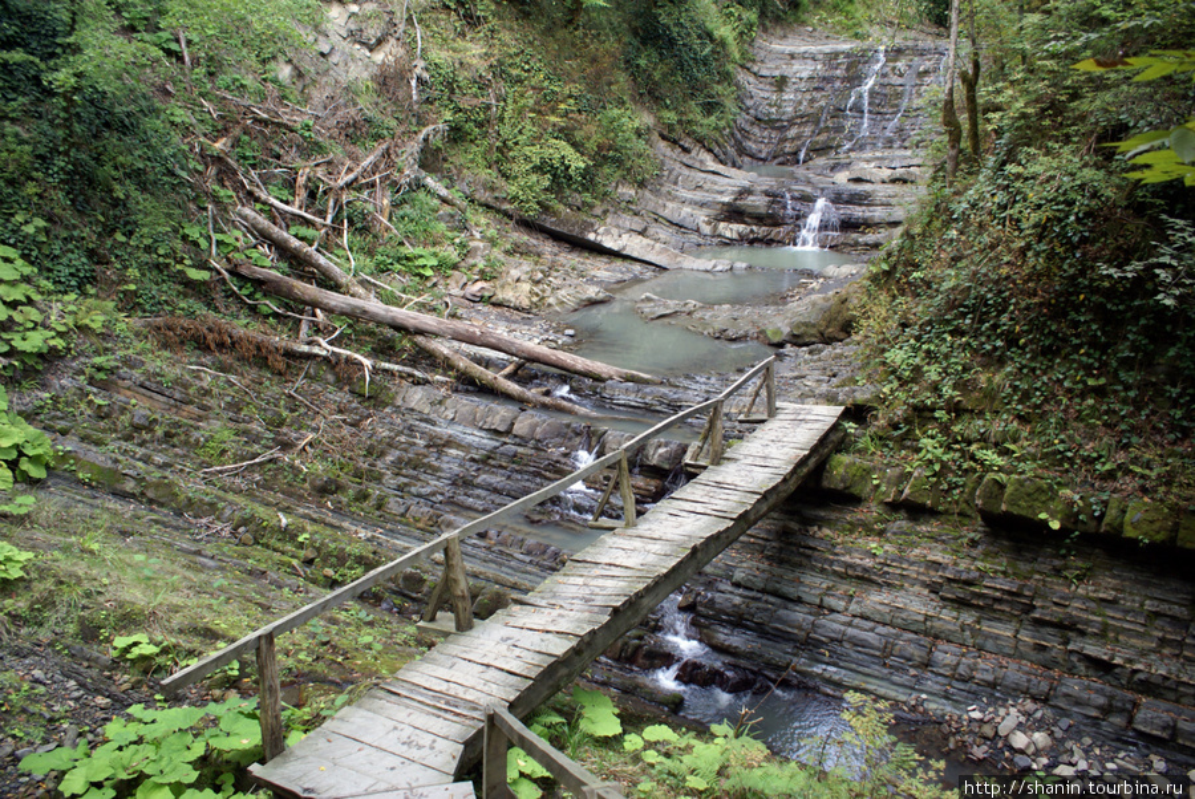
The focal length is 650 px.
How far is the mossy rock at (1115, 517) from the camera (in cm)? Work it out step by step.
Opposite edges: (1117, 495), (1110, 534)
Real size ≈ 37.8 cm
Size in the image = sqrt((1117 - 1110)^2 + (534 - 495)^2) = 40 px
Depth = focal length * real size / size in the image = 650 * 37.8 / 40 = 614.2 cm
